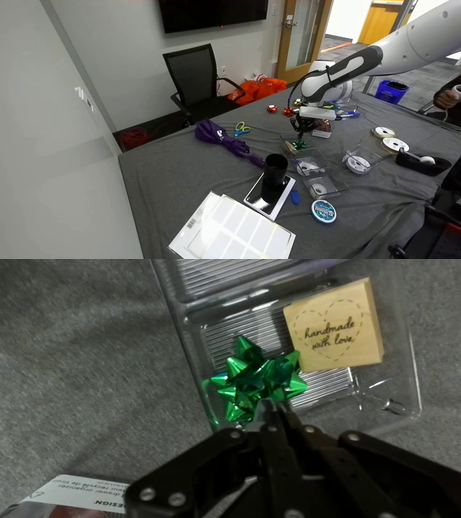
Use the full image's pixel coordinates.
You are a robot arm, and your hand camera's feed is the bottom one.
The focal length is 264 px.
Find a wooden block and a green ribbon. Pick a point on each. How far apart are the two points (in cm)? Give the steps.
Wooden block: at (333, 327), depth ≈ 17.0 cm
Green ribbon: at (264, 377), depth ≈ 17.5 cm
Offset in the image plane ≈ 5.3 cm
Depth offset = 17.5 - 17.0 = 0.5 cm
Straight-line distance = √(offset in the image plane² + depth offset²) = √(5.3² + 0.5²) = 5.3 cm
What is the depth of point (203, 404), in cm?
21.3
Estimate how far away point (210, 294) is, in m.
0.196
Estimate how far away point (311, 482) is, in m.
0.093
